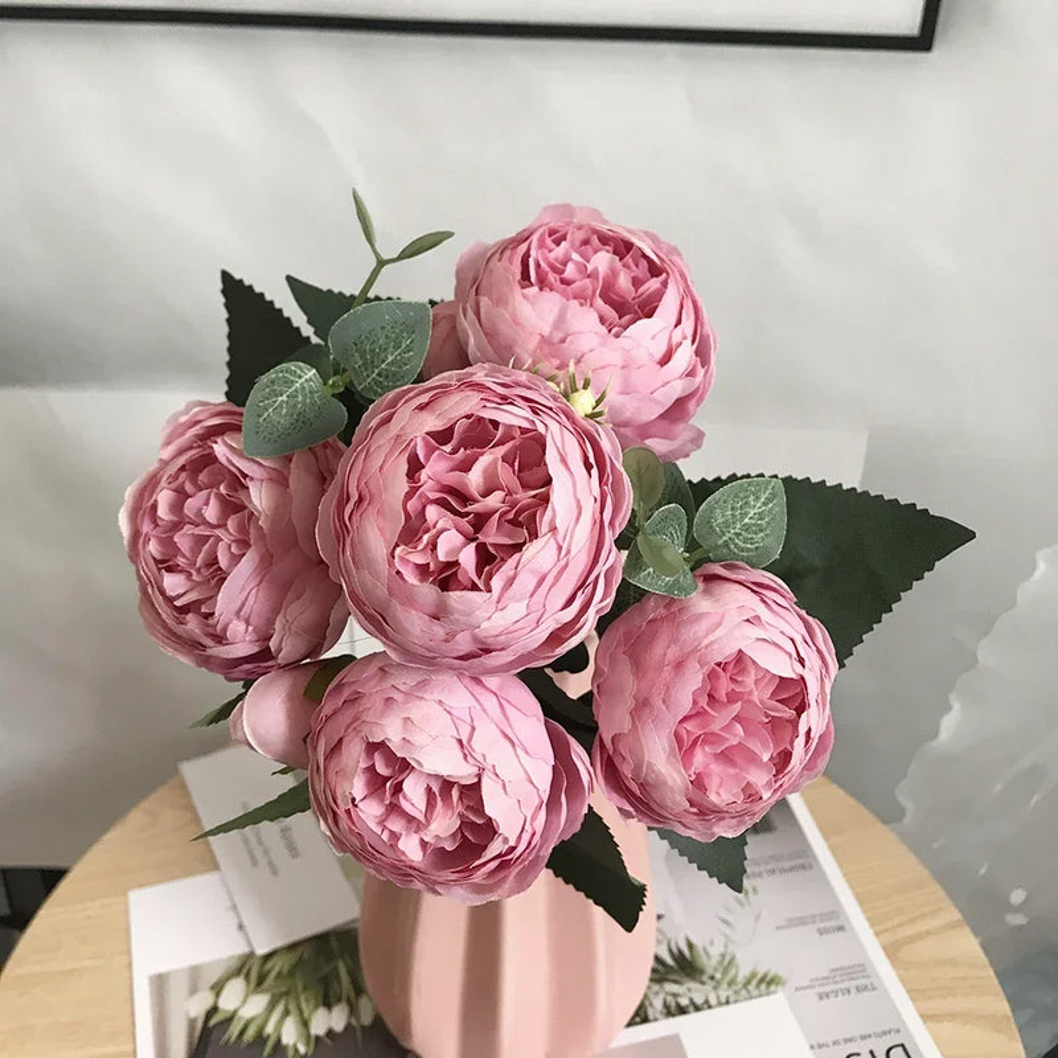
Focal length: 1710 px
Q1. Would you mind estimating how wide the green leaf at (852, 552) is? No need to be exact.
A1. 55 mm

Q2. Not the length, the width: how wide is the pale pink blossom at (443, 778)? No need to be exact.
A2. 81 mm

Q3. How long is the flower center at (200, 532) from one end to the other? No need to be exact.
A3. 46 mm

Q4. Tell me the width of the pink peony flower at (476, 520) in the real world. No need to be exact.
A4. 84 mm

